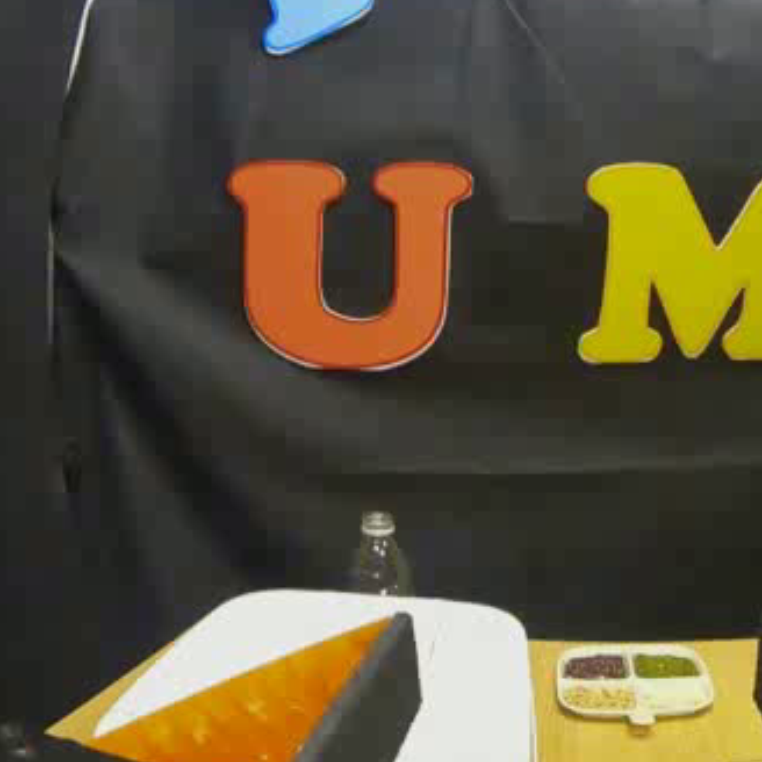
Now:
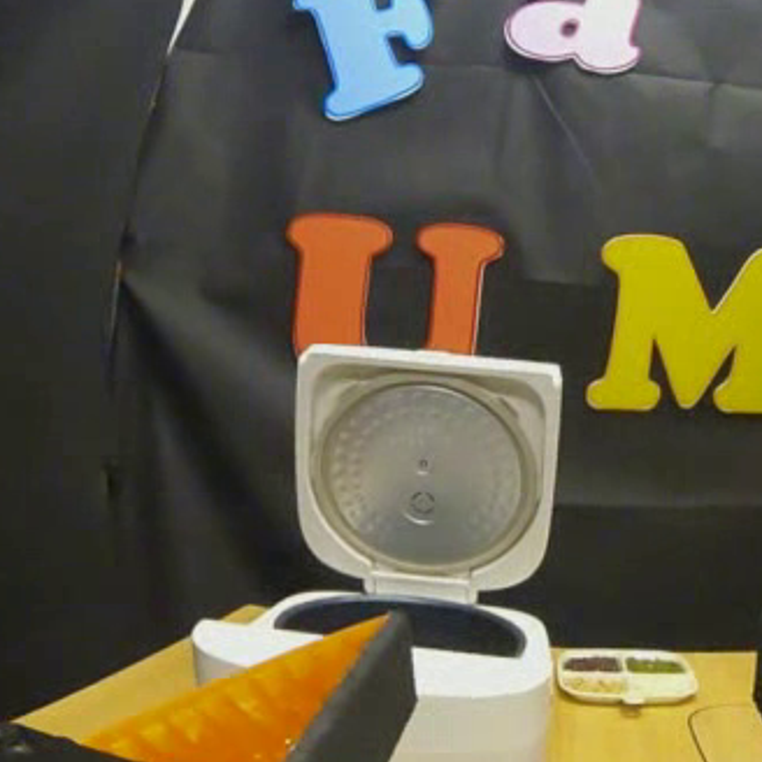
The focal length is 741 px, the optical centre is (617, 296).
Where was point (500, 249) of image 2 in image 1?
[469, 188]
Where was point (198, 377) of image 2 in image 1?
[145, 352]
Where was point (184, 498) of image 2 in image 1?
[147, 488]
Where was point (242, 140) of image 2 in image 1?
[176, 87]
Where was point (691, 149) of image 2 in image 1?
[685, 64]
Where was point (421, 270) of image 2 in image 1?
[381, 217]
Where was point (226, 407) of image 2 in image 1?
[178, 384]
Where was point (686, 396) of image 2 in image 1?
[691, 344]
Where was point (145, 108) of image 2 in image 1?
[69, 62]
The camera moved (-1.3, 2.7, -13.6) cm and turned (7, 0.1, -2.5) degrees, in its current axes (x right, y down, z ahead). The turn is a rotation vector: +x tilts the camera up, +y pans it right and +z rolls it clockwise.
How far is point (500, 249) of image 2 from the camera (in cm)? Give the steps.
Same point in image 1: (469, 188)
Lens distortion: too large to triangulate
Estimated depth ≈ 105.2 cm
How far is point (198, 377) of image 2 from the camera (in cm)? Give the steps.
Same point in image 1: (145, 352)
Lens distortion: too large to triangulate
Estimated depth ≈ 95.1 cm
